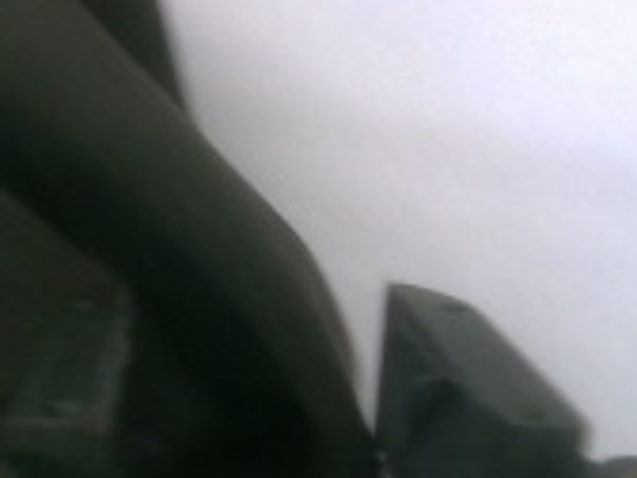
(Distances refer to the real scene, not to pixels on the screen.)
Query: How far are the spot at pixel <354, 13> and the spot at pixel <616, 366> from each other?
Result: About 12.9 centimeters
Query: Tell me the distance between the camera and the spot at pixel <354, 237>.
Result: About 22.5 centimeters
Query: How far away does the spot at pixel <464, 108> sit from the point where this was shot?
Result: About 24.8 centimeters
